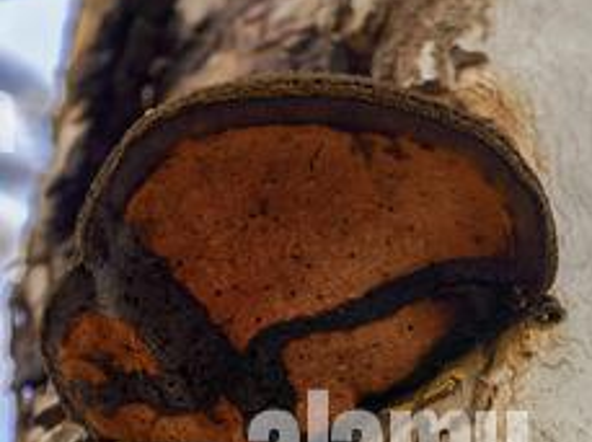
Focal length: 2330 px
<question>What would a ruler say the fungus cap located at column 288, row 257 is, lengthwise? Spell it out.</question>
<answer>Twenty-one centimetres</answer>
